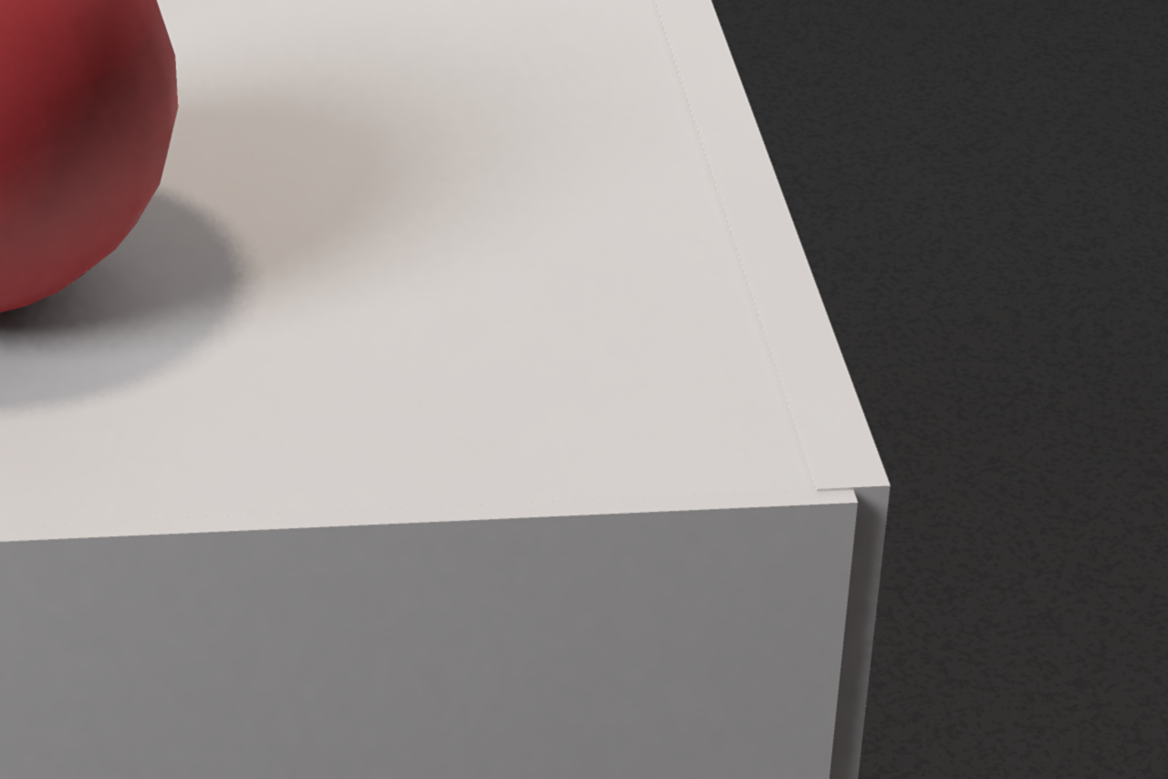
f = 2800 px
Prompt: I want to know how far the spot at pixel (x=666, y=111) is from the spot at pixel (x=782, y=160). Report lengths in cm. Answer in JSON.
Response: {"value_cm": 115.8}

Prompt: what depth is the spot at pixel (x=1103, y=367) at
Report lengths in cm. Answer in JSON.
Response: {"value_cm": 151.5}

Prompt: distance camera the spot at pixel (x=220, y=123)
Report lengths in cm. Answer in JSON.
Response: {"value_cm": 54.2}

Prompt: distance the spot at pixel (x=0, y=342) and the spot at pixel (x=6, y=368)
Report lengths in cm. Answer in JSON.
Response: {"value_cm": 0.9}

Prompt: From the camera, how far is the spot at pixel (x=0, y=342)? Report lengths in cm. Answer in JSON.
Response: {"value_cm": 47.4}

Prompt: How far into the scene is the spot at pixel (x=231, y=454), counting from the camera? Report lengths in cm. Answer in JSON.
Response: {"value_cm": 44.8}

